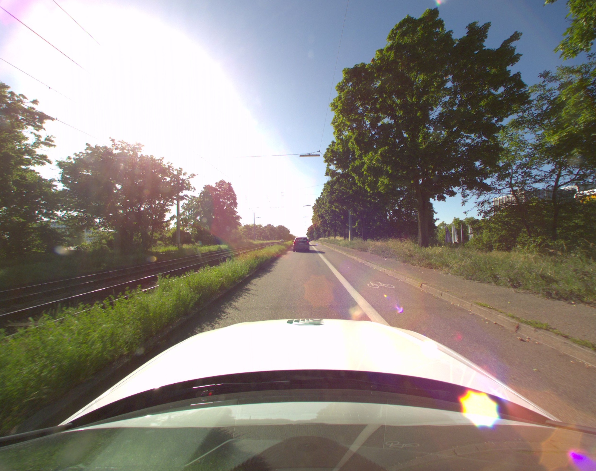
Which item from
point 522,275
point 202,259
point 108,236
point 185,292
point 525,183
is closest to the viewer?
point 185,292

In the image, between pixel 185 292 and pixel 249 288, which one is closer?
pixel 185 292

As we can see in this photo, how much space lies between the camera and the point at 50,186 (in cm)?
1667

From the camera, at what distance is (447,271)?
7981 mm

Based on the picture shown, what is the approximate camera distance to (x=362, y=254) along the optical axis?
16.9 metres

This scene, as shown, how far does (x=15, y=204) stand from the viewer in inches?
529

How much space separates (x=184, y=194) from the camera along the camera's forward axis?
91.8ft

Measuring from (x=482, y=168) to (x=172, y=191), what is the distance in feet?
90.4

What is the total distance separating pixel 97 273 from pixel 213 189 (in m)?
35.2

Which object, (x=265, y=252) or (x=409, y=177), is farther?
(x=265, y=252)

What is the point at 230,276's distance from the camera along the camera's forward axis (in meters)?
6.70

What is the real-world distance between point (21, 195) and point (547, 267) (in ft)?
84.0

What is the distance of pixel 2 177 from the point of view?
477 inches

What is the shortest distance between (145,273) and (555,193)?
2052 cm

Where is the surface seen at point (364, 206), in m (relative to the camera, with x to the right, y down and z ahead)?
(6.27, -2.76, 22.31)

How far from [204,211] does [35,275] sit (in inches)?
1427

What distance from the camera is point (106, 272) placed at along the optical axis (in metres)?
10.9

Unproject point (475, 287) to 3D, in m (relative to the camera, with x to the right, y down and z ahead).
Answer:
(4.51, 1.37, 5.81)

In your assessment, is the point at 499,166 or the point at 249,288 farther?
the point at 499,166

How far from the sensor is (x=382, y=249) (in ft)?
49.2

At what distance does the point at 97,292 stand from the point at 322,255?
44.0 feet

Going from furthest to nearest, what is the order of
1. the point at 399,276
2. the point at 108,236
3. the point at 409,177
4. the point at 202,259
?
1. the point at 108,236
2. the point at 202,259
3. the point at 409,177
4. the point at 399,276

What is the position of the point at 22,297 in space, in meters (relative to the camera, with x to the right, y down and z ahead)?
(-7.37, 1.66, 5.88)
